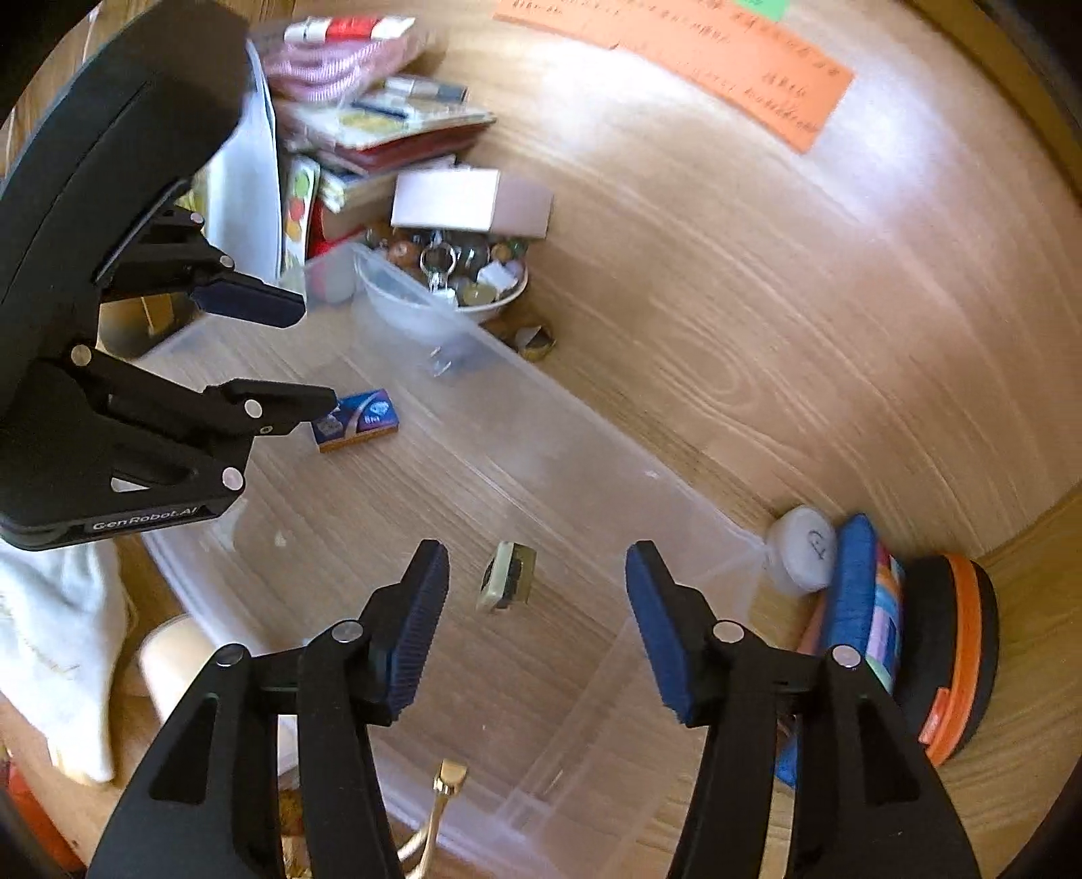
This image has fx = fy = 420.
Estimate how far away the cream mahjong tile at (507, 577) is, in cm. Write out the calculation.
Physical size ≈ 1.9 cm
Edges: (484, 573), (531, 582)
Size in pixels = √((531 - 484)² + (582 - 573)²) = 48 px
Distance from the camera = focal length · physical size / size in pixels = 420 · 1.9 / 48 = 16.6 cm
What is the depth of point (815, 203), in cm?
15.6
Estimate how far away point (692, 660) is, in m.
0.070
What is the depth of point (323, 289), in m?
0.195
